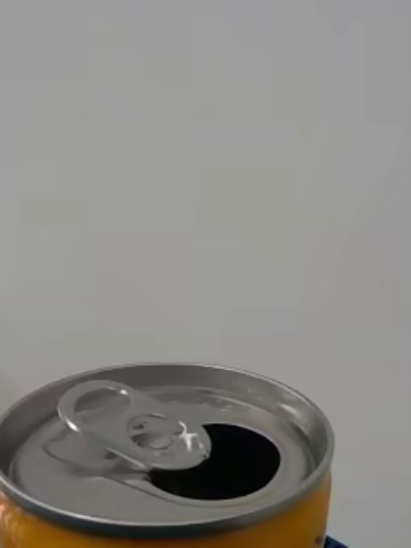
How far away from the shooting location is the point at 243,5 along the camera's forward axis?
442mm

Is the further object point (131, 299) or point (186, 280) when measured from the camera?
point (131, 299)

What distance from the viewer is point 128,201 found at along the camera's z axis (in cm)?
54.7

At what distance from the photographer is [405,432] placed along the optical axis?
414mm

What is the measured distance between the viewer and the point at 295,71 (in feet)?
1.40

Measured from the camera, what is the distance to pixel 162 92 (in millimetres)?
499

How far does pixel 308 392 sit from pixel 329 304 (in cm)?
7.0

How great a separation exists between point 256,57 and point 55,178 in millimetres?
243

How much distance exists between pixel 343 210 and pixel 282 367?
0.416ft

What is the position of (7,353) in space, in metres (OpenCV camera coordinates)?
(-0.231, 0.093, 0.723)

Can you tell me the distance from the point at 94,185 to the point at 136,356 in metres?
0.16

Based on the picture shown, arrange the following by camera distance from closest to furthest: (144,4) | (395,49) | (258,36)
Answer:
(395,49) < (258,36) < (144,4)

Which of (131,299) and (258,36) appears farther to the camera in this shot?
(131,299)

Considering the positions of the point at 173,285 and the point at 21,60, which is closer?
the point at 173,285

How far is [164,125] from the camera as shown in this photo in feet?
1.65

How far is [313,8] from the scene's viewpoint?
411mm

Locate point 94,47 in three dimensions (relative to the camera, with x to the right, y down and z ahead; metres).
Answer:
(-0.092, -0.186, 0.536)

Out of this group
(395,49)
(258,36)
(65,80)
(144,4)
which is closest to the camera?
(395,49)

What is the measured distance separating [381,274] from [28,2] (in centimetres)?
39.9

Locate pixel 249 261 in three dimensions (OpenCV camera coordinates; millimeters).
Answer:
(32, -9, 477)

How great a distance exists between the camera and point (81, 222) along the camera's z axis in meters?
0.59

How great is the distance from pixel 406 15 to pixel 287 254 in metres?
0.16

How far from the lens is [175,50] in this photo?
484mm
